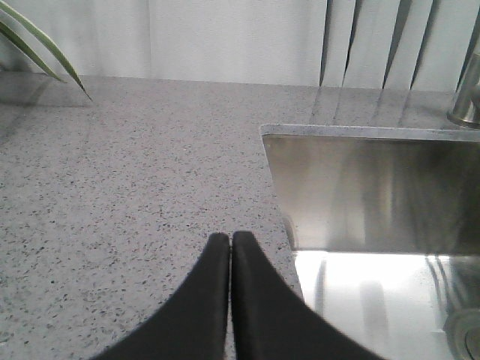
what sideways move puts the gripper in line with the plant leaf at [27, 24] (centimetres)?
left: 21 centimetres

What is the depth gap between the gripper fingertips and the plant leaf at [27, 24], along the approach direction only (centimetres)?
34 centimetres

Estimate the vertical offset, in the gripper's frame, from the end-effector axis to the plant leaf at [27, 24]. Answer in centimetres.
up: 6 centimetres

